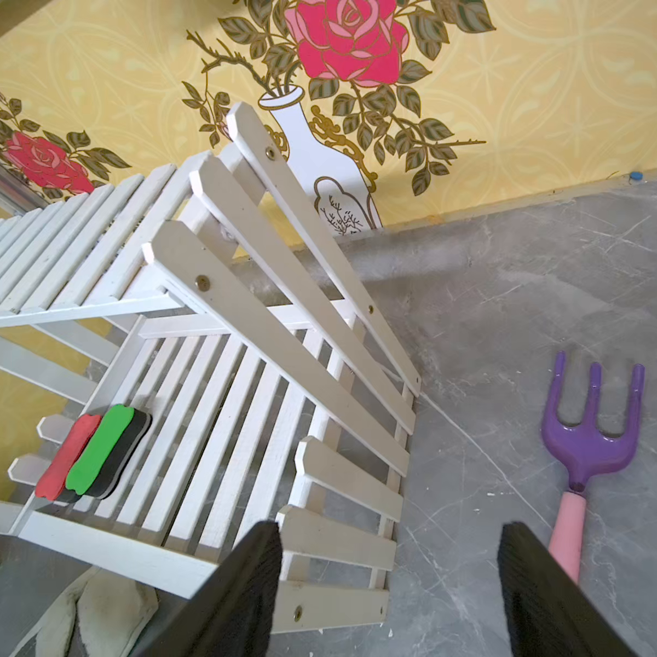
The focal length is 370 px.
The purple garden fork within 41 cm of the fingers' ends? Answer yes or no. Yes.
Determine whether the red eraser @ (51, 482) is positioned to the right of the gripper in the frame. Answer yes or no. No.
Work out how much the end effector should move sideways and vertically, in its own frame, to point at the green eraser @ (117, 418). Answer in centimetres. 23.9 cm left, 12.5 cm down.
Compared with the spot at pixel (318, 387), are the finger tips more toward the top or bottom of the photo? Bottom.
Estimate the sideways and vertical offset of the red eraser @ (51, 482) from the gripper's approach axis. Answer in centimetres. 28.6 cm left, 16.2 cm down.
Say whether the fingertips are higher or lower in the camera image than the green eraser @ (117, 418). Lower.
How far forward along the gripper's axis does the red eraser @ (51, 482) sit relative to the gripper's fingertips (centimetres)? 16.4 cm.
